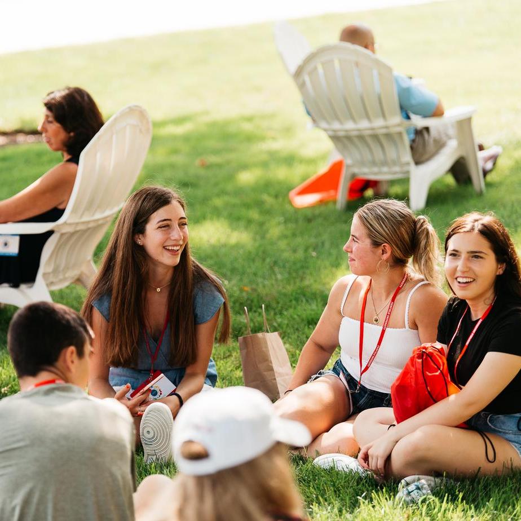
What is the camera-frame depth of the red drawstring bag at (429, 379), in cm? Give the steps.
Edges: (442, 346), (396, 423)
Real size parallel to the image plane ≈ 34.9 cm
Size in the image = sqrt((442 - 396)^2 + (423 - 346)^2) = 90 px
Focal length ≈ 1600 px
Depth = focal length * real size / size in the image = 1600 * 34.9 / 90 = 620.4 cm
